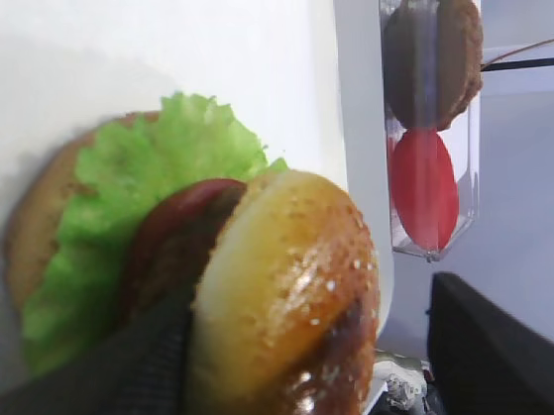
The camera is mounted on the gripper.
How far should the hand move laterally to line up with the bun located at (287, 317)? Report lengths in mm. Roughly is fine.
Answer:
7 millimetres left.
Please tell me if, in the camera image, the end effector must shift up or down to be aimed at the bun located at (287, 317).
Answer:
Up.
